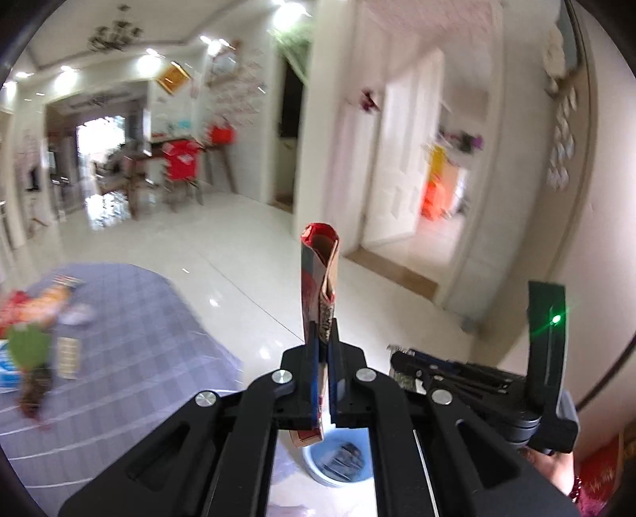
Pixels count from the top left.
**Quick one: depth of the spot at (470, 185)? In feet, please. No need to be exact. Write numbers in words.**
eleven feet

**What's the distance from my viewpoint to the spot at (379, 248)? In feet, please. No need to be exact. Write numbers in words.**
seven feet

**I'd like the distance from the camera to the spot at (307, 113). In feet, please. No need to be exact. Write numbers in words.**
five feet

**farther from camera: the spot at (370, 399) than the spot at (384, 327)? Yes or no?**
no

**Need depth of the spot at (138, 129) from the camera. In feet, please. No need to be exact. Write numbers in words.**
ten feet

**Is the spot at (452, 131) less than 6 feet out from the lens? Yes or no?**
no

